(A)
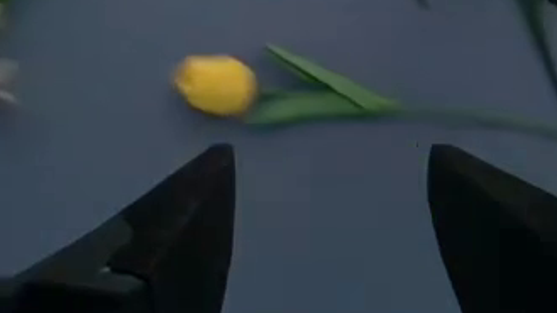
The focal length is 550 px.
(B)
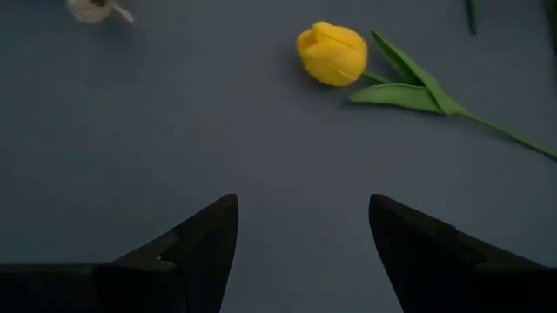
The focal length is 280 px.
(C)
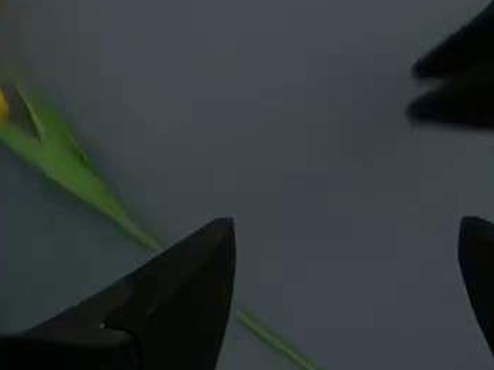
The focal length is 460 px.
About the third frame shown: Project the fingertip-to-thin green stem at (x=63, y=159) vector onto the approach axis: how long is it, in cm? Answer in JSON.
{"estimate_cm": 15.5}

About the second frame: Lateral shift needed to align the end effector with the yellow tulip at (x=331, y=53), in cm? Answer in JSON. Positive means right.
{"right_cm": 2.0}

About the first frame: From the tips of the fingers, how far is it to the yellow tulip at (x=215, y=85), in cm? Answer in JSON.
{"estimate_cm": 22.3}

